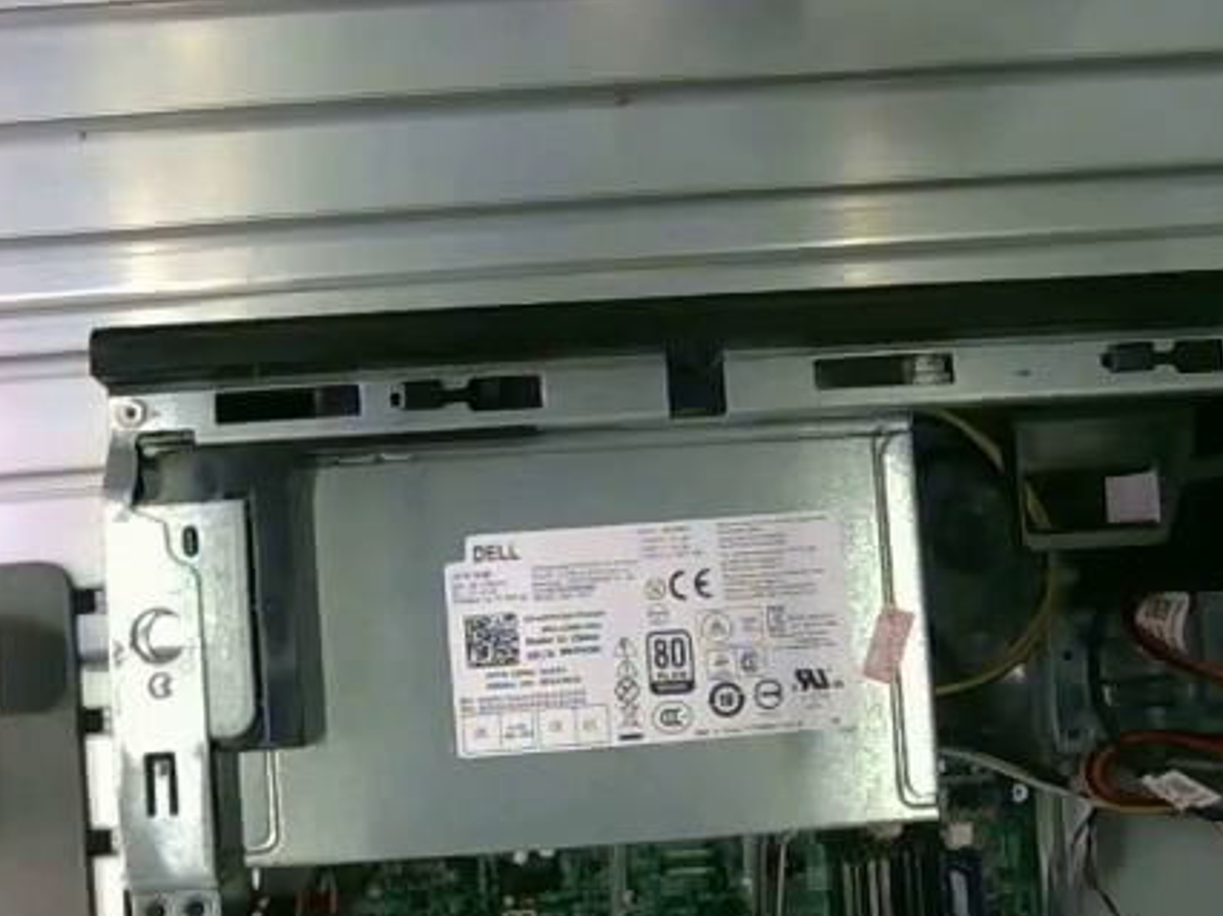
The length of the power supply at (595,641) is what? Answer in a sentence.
Taking its longest dimension, the power supply at (595,641) measures about 11.3 centimeters.

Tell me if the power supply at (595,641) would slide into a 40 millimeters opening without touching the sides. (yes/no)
no

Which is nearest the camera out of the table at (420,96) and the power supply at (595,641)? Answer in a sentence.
Of the power supply at (595,641) and the table at (420,96), the one nearer the lens is the power supply.

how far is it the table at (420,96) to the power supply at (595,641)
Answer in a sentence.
Measured point to point, the table at (420,96) and the power supply at (595,641) are 25.1 centimeters apart.

